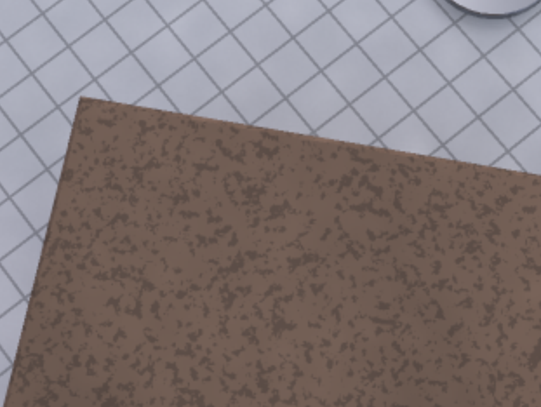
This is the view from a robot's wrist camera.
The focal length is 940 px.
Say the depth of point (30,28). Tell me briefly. I'd say 17.8cm.
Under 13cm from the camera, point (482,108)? No.
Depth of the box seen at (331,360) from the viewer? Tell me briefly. I'd estimate 11.3cm.
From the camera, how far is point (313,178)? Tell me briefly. It's roughly 11.9cm from the lens.
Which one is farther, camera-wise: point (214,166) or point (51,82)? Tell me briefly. Point (51,82) is further away.
